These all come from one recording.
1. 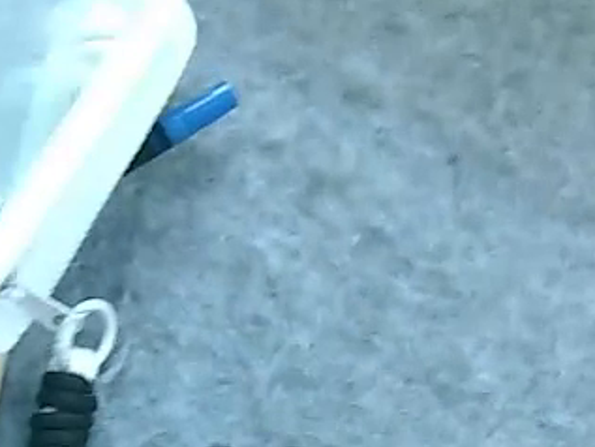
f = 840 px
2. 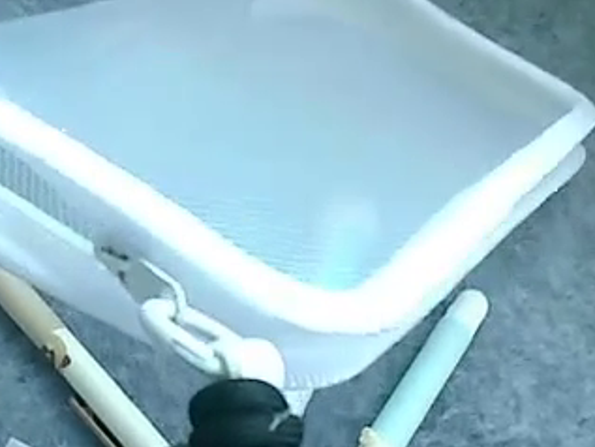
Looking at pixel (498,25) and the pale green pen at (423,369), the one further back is pixel (498,25).
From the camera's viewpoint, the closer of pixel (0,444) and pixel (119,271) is pixel (119,271).
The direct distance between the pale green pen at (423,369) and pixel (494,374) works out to 3 cm.
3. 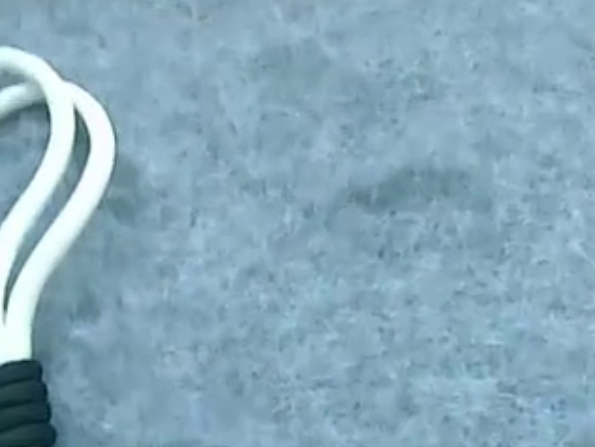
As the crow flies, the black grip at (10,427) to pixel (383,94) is 12 cm.
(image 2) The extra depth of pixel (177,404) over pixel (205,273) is 10 cm.
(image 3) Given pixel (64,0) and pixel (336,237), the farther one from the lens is pixel (64,0).
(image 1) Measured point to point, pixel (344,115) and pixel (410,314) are 7 cm apart.
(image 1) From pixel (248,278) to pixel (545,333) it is 9 cm.
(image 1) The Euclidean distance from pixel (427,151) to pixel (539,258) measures 5 cm.
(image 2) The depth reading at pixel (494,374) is 27 cm.
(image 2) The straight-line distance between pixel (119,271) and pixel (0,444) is 11 cm.
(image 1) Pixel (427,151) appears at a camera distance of 28 cm.
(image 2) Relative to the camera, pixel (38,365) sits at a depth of 26 cm.
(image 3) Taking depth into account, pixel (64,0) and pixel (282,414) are 13 cm apart.
